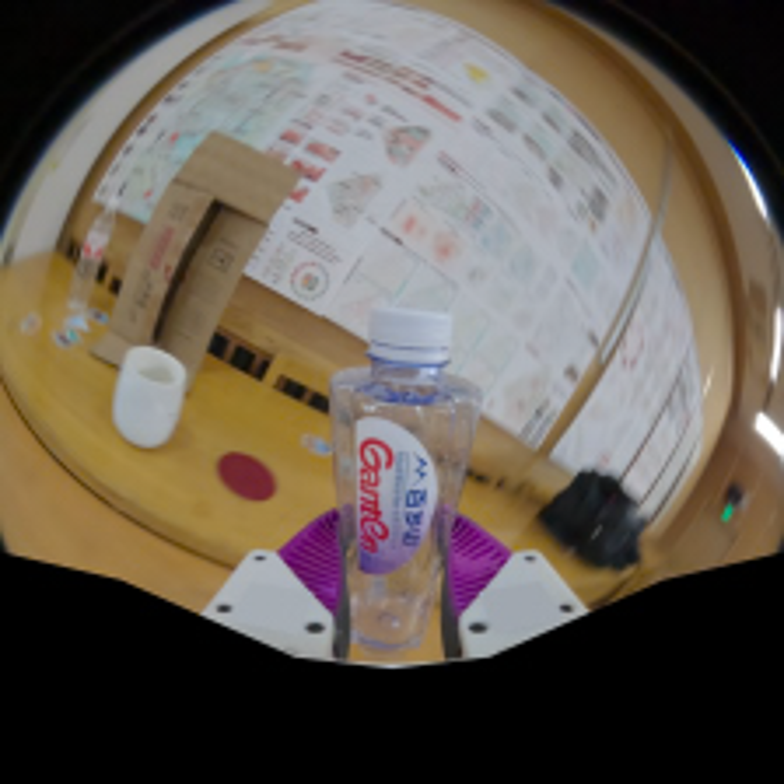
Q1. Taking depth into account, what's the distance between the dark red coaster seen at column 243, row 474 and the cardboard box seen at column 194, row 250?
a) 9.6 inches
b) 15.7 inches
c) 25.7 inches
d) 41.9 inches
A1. b

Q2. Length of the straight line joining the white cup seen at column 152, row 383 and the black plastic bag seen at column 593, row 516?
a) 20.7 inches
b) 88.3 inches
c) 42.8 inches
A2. c

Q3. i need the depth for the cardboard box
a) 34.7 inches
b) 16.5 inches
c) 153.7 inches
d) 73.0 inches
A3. b

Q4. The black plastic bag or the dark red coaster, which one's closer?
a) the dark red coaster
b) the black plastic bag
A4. a

